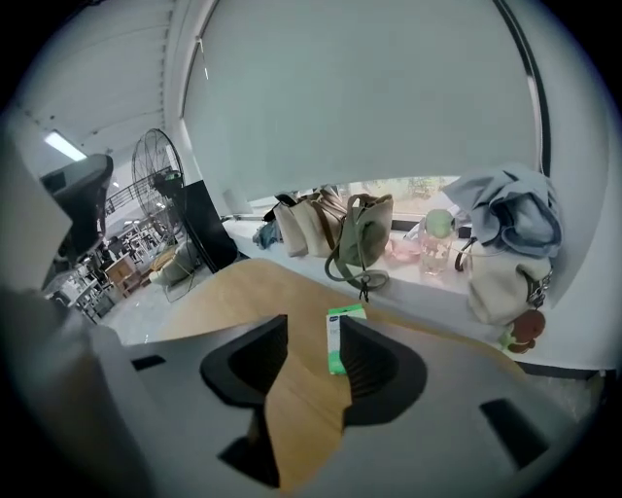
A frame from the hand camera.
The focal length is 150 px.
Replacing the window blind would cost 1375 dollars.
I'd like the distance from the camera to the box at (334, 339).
around 22 centimetres

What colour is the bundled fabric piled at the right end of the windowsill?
Greyish blue

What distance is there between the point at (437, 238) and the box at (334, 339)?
around 35 centimetres

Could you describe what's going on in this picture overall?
A gripper with two black fingers is reaching over a wooden tabletop beside a window with its blind mostly lowered. Bags, a bottle and some bundled fabric are lined up on the white windowsill. Off to the left, a large fan stands in front of a cluttered, workshop-like room.

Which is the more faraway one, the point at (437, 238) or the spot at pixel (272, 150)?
the spot at pixel (272, 150)

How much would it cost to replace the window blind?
Replacing the window blind would cost 1375 dollars.

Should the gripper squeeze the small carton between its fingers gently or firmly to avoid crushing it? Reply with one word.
Gently

